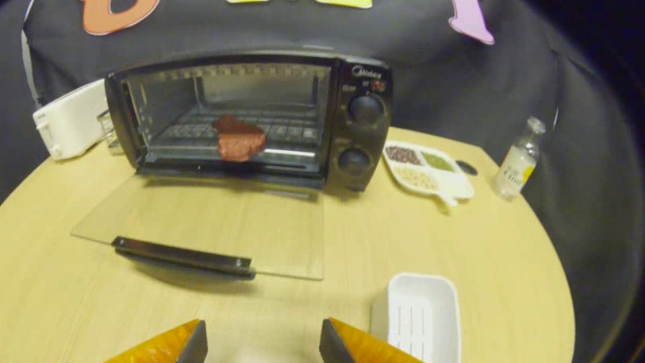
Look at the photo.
Determine whether the spot at pixel (188, 44) or the spot at pixel (72, 137) is closer to the camera. Format: JSON

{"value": "spot at pixel (72, 137)"}

Depth of the spot at pixel (165, 309) from the viewer, in centimetres? Round it. Format: JSON

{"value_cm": 17}

What depth would a depth sensor at the camera report for the spot at pixel (211, 209), in centimetres? Round it. Format: JSON

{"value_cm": 30}

Camera distance of the spot at pixel (73, 180), in centimetres? Round it. Format: JSON

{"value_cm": 32}

what is distance between the spot at pixel (165, 309) and the spot at pixel (73, 180)
(Unit: centimetres) Round it. Format: JSON

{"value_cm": 40}

How far would I have to move to get from the spot at pixel (211, 209) to the spot at pixel (72, 137) in a straight line, in centimetres? Round it. Format: JSON

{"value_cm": 43}

Please report the distance between the lens and the spot at pixel (237, 272). (Unit: centimetres) Round it. Format: JSON

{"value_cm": 18}

